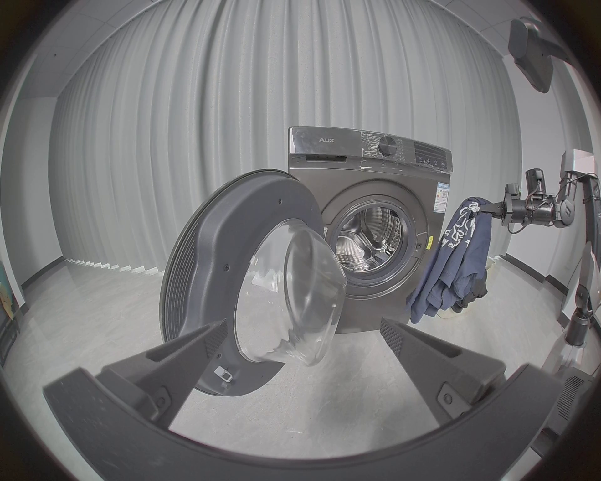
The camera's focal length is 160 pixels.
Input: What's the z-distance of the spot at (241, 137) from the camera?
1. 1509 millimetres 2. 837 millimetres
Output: 2.
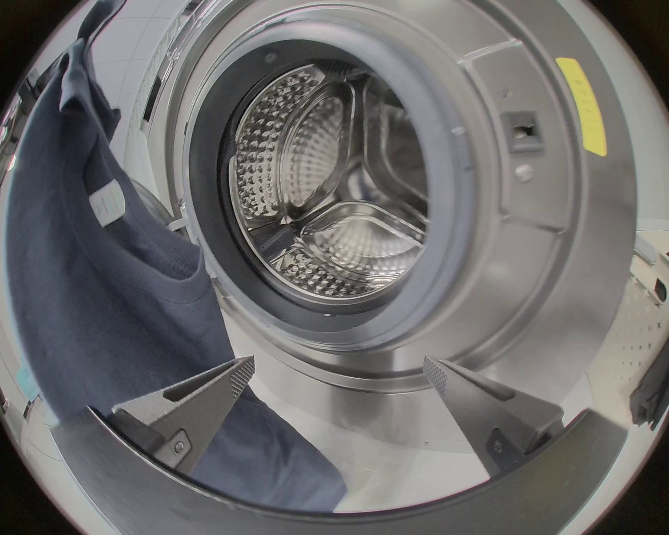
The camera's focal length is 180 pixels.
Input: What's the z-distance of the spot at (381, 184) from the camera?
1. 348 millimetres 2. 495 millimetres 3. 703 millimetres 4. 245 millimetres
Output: 1.
